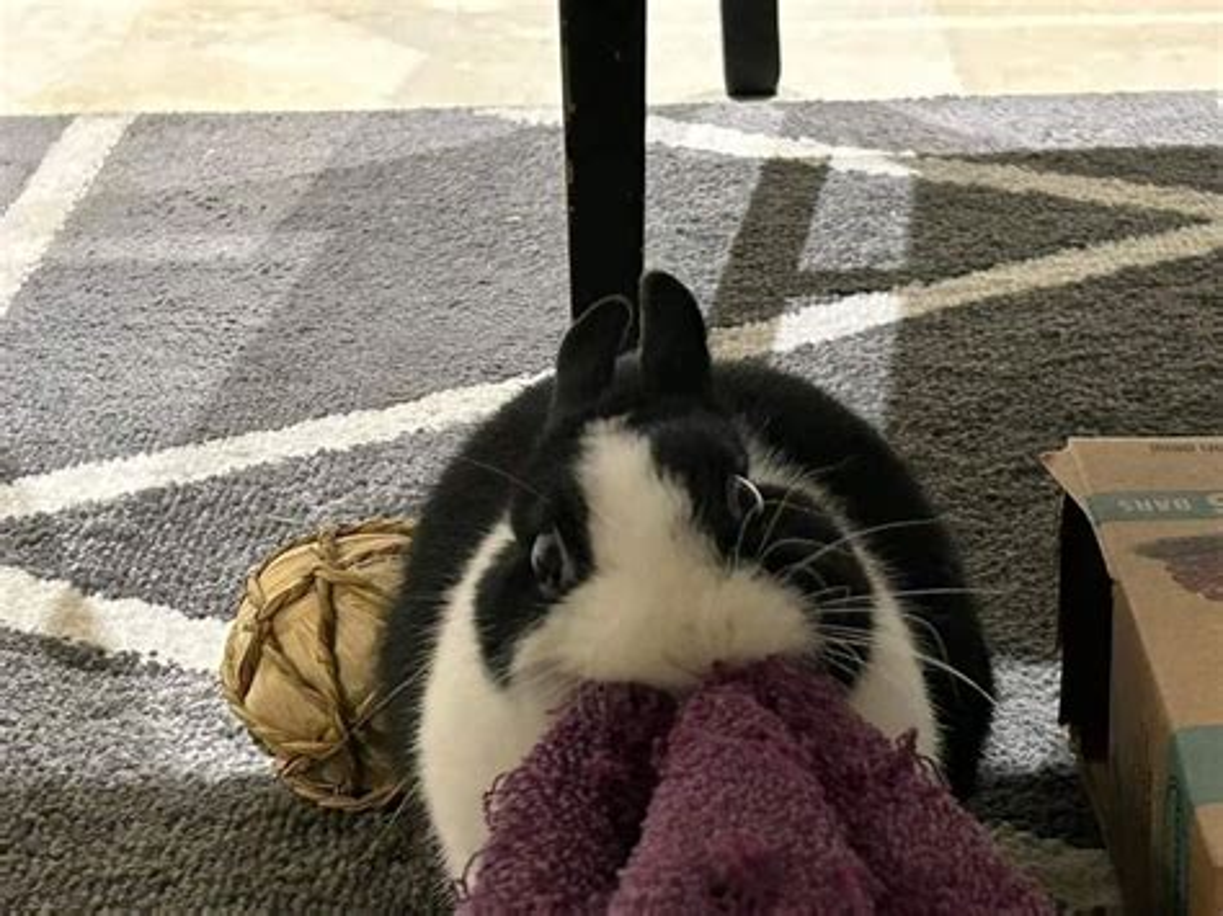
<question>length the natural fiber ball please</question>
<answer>around 0.086 m</answer>
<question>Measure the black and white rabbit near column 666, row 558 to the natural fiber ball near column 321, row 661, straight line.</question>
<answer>around 0.238 m</answer>
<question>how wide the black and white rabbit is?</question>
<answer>around 0.144 m</answer>
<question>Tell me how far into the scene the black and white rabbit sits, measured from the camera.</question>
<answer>around 0.769 m</answer>
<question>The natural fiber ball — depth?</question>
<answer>around 0.979 m</answer>
